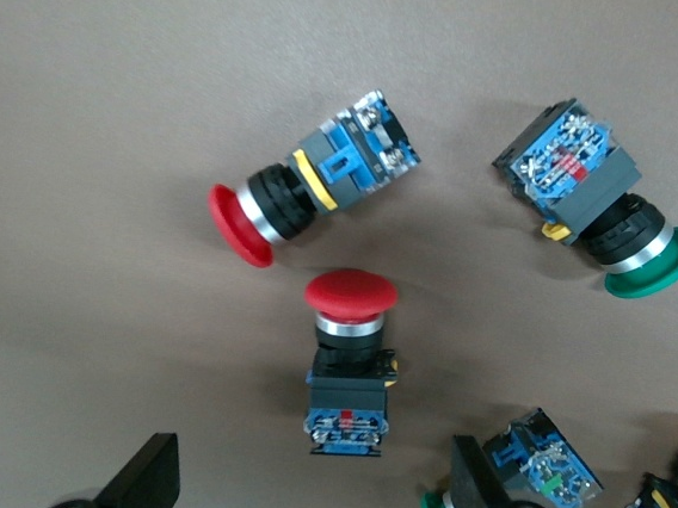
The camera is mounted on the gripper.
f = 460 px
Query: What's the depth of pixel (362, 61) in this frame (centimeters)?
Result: Approximately 19.1 centimeters.
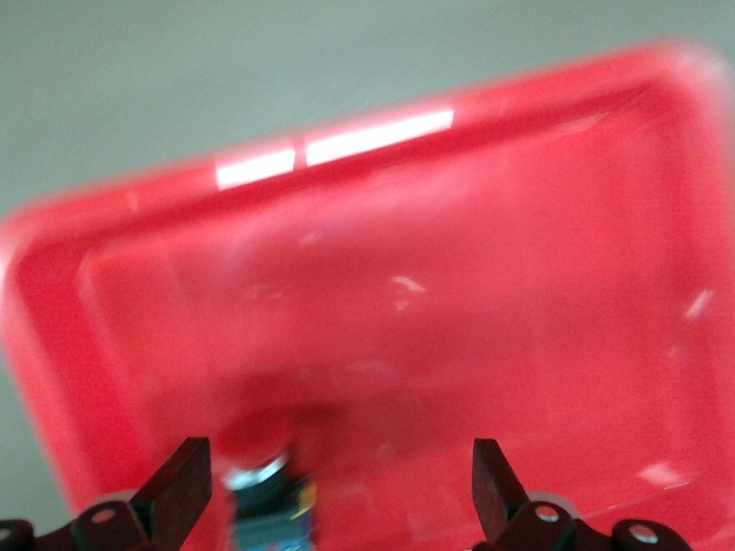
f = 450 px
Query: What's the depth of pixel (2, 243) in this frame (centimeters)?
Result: Approximately 17.6 centimeters.
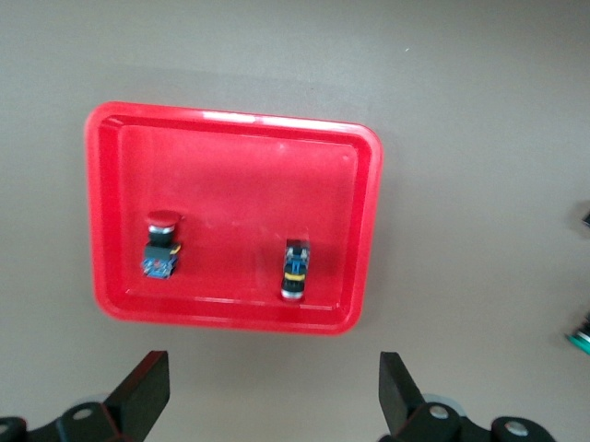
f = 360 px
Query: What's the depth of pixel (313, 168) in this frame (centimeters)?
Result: Approximately 43.3 centimeters.
